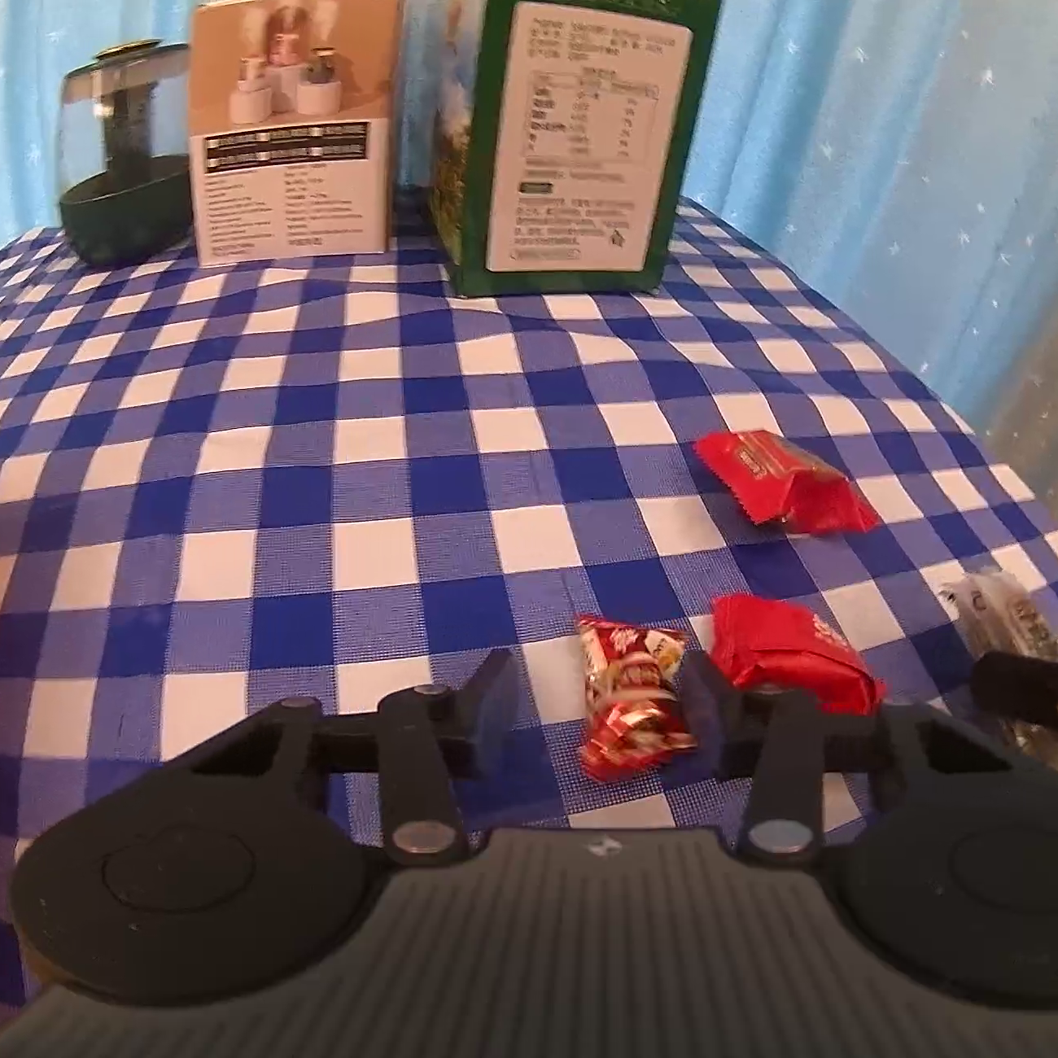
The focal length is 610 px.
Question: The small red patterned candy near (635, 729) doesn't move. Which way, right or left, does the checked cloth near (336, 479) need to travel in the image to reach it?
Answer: right

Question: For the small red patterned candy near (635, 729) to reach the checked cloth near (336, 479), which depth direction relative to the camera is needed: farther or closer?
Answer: farther

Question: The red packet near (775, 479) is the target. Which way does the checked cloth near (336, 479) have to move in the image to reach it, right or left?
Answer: right

